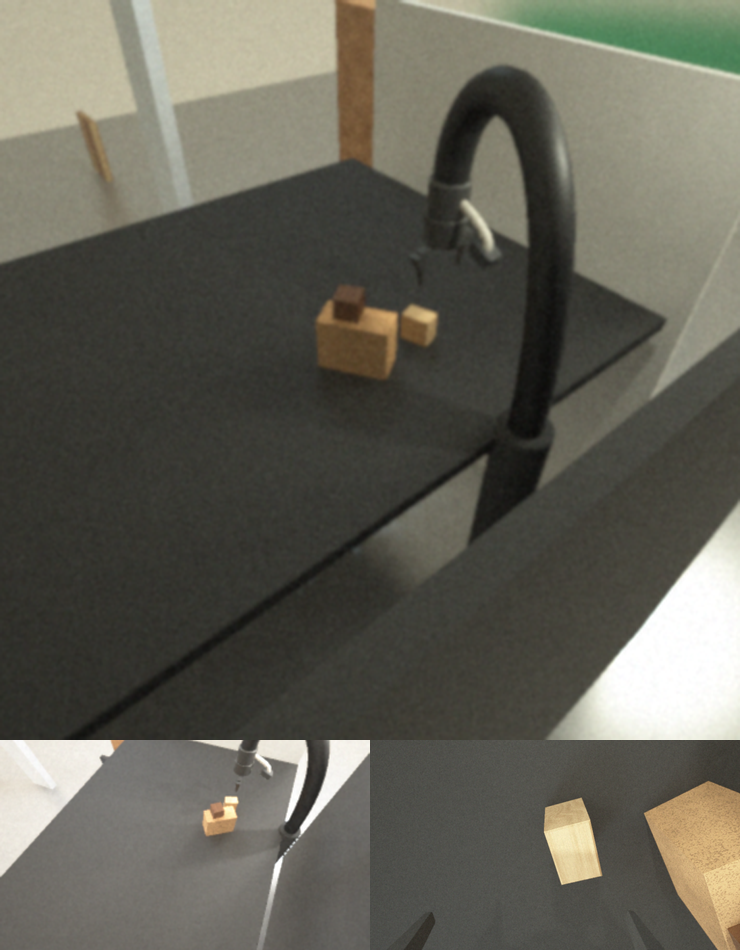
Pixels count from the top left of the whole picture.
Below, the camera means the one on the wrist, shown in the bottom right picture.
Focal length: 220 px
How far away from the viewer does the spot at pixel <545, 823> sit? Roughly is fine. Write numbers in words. Eighteen centimetres.
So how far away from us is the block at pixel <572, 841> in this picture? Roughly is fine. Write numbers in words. Seventeen centimetres.
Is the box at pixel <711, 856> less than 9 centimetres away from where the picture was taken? No.
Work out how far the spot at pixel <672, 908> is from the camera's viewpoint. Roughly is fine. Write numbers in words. Twenty-eight centimetres.
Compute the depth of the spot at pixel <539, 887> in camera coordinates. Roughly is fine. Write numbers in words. Twenty-six centimetres.
